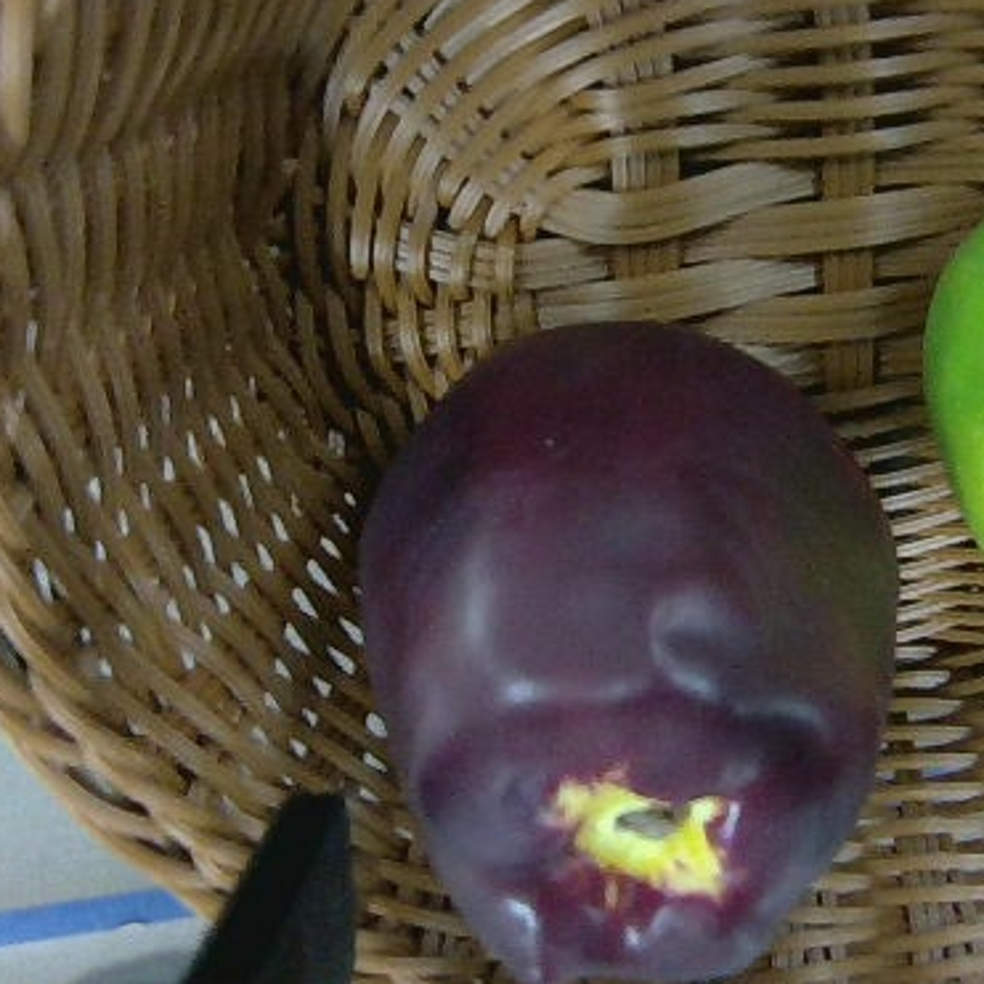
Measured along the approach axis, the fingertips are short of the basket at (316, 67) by 3.5cm.
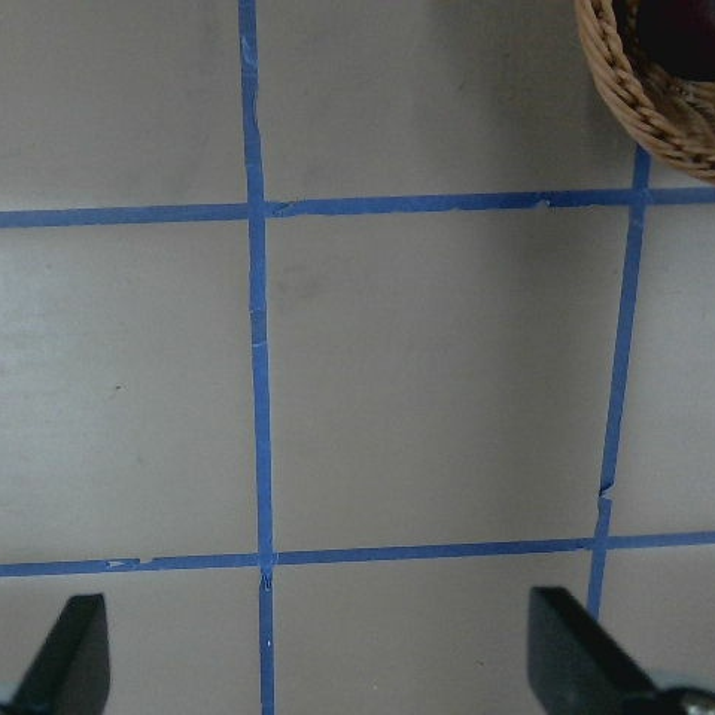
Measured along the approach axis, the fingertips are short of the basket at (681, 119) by 23.9cm.
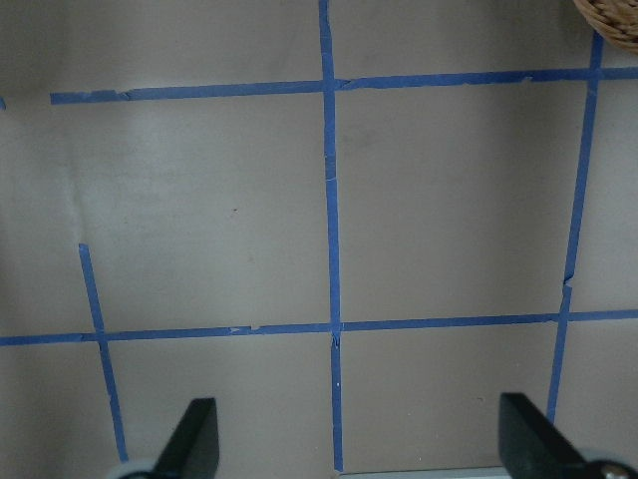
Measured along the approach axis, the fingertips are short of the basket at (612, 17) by 19.3cm.
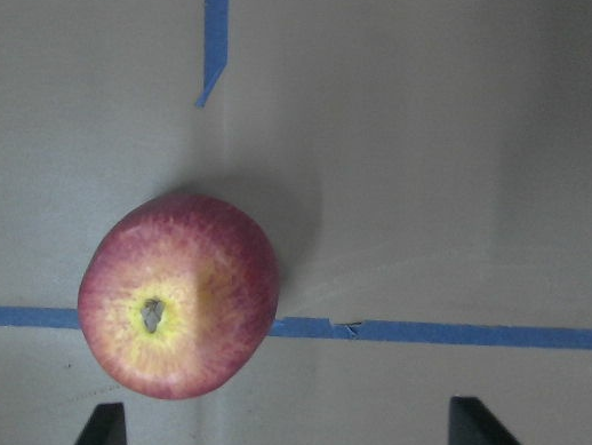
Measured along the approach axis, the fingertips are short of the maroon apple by 2.0cm.
